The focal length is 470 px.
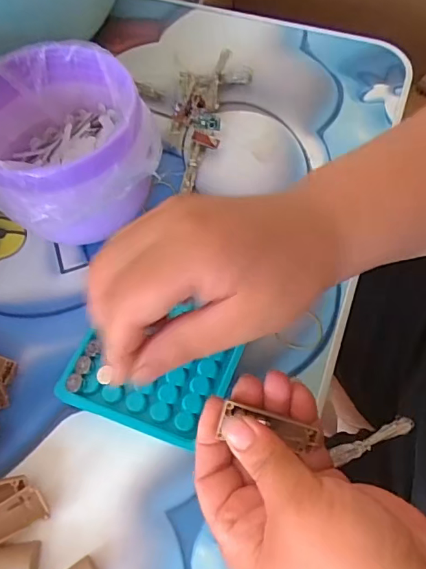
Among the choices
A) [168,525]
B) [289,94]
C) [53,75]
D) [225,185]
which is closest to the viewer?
[168,525]

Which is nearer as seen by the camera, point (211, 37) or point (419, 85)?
point (211, 37)

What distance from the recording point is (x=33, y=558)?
24.5cm

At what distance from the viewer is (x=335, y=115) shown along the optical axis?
39.9 cm

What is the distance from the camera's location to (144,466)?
10.51 inches

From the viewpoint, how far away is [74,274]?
0.333 m

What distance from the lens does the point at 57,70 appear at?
324mm

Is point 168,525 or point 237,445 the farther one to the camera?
point 168,525

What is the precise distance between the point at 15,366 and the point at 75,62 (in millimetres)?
198

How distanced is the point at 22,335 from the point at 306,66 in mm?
325

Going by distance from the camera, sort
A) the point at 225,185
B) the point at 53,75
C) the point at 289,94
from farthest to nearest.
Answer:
the point at 289,94 > the point at 225,185 > the point at 53,75

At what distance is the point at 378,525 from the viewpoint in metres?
0.172

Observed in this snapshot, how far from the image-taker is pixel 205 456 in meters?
0.231

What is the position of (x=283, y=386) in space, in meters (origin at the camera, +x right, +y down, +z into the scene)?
(0.036, 0.052, 0.234)

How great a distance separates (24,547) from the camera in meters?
0.248

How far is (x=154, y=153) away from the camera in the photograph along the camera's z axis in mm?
303

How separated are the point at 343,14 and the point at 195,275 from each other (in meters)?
0.665

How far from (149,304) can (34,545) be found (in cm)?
16.4

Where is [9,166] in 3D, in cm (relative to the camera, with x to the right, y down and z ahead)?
(-10.9, -6.3, 26.3)

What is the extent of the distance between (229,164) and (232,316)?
207 mm

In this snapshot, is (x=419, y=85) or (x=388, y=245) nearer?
(x=388, y=245)

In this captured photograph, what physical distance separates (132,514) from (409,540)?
15.0cm

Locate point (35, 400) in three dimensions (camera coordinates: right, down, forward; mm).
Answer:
(-110, 72, 291)
